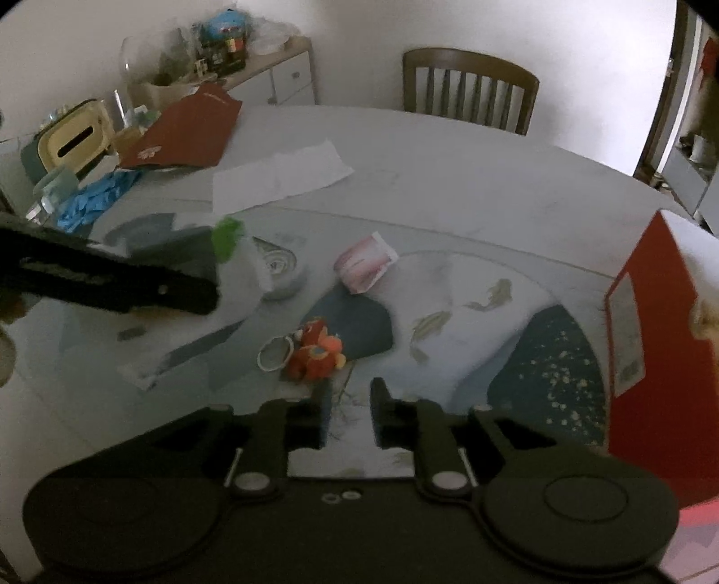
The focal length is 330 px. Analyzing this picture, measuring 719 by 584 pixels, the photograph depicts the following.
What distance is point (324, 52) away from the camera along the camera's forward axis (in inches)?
37.11

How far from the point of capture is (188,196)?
0.374 meters

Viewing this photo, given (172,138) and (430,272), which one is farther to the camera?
(172,138)

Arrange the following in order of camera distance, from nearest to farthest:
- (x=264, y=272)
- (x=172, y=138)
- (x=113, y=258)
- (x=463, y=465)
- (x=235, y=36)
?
(x=463, y=465) → (x=113, y=258) → (x=264, y=272) → (x=172, y=138) → (x=235, y=36)

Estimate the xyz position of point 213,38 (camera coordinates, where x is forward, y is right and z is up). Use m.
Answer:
(0.783, -0.470, 0.914)

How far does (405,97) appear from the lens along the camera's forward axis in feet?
3.207

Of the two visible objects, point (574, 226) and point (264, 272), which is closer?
point (264, 272)

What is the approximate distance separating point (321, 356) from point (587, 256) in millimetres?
282

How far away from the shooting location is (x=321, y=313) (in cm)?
25.5

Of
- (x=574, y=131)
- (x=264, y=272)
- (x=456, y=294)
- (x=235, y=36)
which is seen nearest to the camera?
(x=264, y=272)

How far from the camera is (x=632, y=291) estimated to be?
0.195 meters

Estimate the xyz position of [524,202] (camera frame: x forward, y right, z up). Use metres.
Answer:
(0.330, 0.195, 0.119)

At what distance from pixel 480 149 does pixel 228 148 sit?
37.2 cm

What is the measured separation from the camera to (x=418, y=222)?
0.313 m

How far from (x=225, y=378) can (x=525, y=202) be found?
0.351 meters

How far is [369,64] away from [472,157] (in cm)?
86.7

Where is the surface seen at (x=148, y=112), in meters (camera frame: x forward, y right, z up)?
(0.533, -0.440, 0.425)

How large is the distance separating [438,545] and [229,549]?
0.032 m

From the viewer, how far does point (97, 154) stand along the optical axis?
499 millimetres

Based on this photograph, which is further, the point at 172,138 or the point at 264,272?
the point at 172,138

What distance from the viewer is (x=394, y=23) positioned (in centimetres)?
79.9

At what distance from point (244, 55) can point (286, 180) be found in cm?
88.9

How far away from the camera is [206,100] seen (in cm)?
45.9
